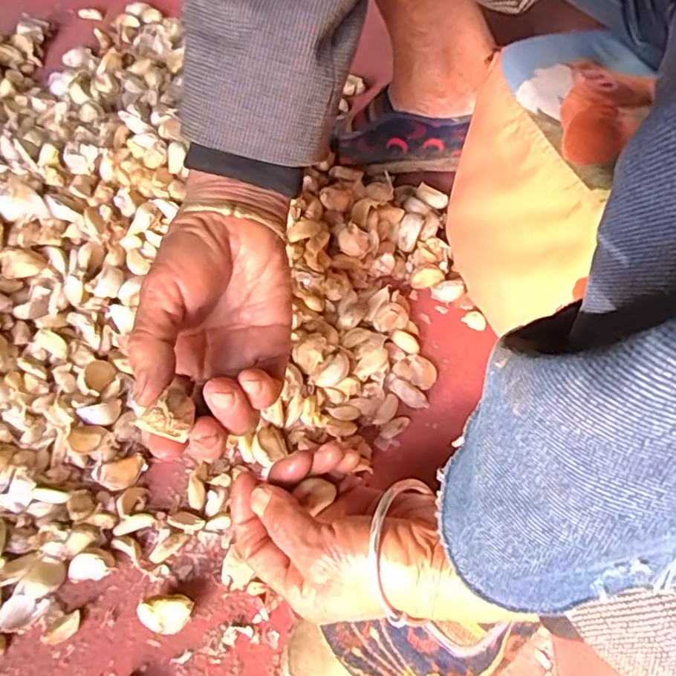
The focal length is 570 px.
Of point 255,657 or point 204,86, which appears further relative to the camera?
point 255,657

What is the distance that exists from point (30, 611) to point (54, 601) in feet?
0.045

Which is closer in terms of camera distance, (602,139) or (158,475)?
(602,139)

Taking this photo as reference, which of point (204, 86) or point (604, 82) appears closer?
point (204, 86)

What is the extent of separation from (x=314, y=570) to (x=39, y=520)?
205 mm

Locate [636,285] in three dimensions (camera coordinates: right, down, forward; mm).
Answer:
(70, -12, 135)

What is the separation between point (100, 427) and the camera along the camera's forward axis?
39.1 cm

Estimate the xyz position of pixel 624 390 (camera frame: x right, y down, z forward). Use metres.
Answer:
(0.046, 0.008, 0.091)

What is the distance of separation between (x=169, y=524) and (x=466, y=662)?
196mm

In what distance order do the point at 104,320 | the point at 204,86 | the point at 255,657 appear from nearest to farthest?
the point at 204,86 → the point at 255,657 → the point at 104,320

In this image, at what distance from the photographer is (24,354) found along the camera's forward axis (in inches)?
16.23

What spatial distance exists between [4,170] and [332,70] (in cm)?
28.5

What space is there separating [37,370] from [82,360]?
0.030 metres

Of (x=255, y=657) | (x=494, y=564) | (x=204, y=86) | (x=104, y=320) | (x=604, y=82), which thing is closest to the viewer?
(x=494, y=564)

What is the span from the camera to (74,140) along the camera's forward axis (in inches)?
17.60

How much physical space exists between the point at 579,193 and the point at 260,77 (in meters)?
0.188

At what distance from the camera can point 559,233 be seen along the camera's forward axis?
0.347m

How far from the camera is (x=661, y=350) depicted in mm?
85

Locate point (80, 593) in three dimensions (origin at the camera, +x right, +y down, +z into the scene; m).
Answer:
(-0.157, 0.156, 0.350)

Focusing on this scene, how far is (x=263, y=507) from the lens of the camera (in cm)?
30.4

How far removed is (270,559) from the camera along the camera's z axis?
306 mm

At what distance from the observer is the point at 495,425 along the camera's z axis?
0.150 meters

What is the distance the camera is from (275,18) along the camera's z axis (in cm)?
27.7
